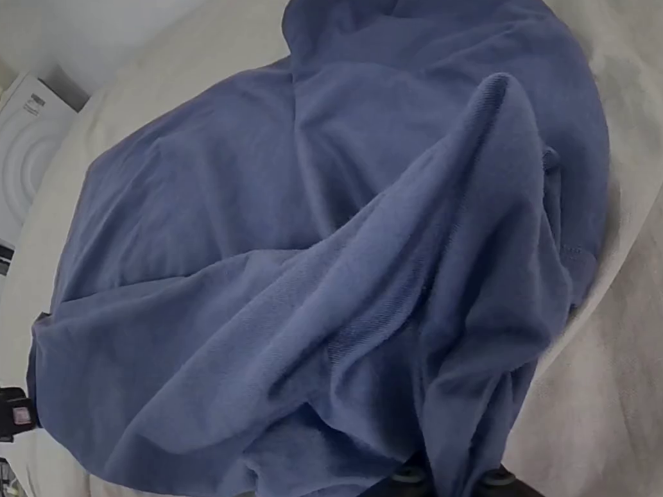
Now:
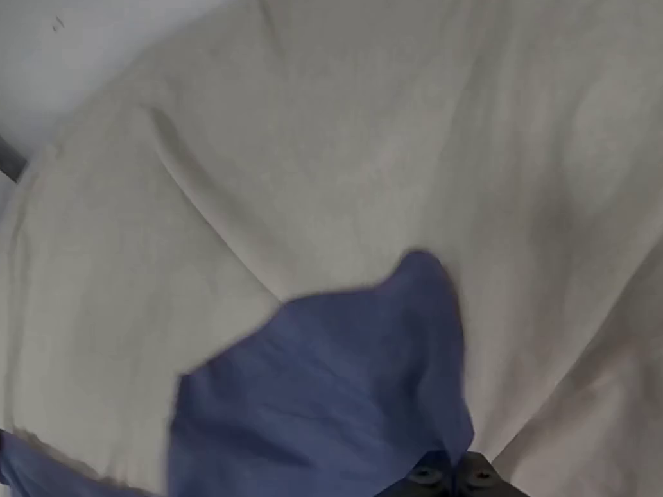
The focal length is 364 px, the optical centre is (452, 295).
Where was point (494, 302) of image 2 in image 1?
[598, 27]
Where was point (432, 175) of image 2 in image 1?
out of view
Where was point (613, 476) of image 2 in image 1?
out of view
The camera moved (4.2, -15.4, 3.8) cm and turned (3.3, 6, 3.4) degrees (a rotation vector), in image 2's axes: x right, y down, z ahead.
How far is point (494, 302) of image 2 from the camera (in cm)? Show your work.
Same point in image 1: (598, 27)
Lens distortion: too large to triangulate
Estimated depth ≈ 14.3 cm
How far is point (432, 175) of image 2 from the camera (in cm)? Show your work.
Same point in image 1: out of view, so can't triangulate
Estimated depth ≈ 17.2 cm
